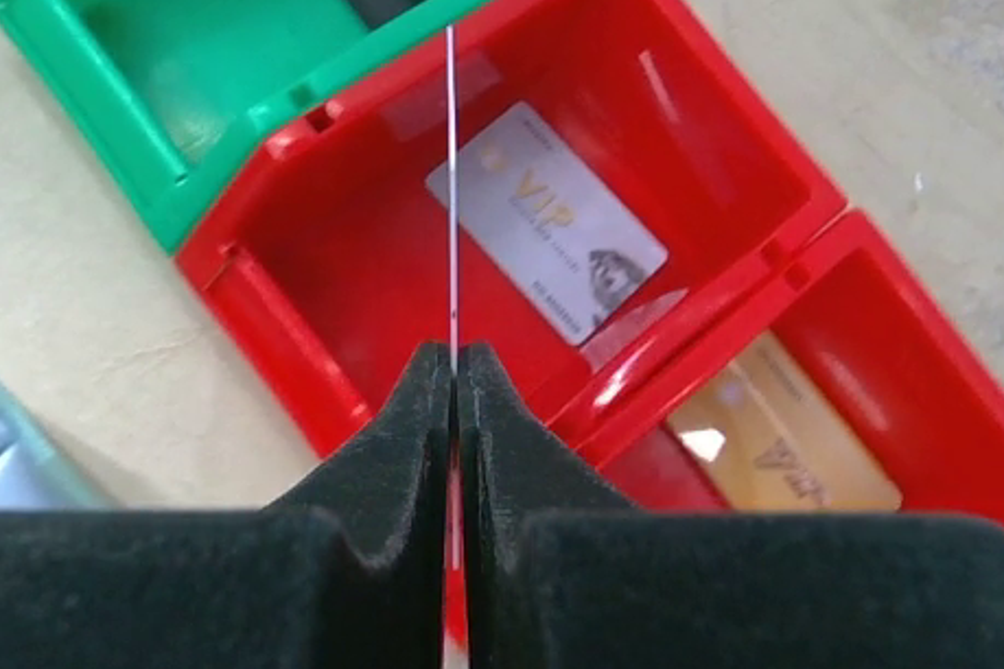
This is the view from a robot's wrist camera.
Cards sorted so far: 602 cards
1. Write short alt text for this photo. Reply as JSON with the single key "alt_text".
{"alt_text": "A dark gripper above red and green plastic bins, with cards lying in the red ones"}
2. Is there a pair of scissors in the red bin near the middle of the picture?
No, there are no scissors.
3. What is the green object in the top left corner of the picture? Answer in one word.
Bin
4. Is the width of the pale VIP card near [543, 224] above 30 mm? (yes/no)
Yes.
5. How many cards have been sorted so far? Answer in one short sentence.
So far, 602 cards have been sorted.
